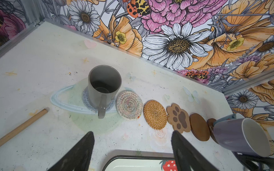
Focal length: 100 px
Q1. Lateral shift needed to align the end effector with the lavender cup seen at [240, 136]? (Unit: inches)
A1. Should be 11.9 in right.

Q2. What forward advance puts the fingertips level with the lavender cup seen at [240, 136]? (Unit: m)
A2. The lavender cup seen at [240, 136]: 0.113 m.

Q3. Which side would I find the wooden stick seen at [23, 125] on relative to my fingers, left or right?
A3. Going by the photo, left.

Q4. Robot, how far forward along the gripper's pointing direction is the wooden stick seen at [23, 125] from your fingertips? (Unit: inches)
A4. 3.8 in ahead.

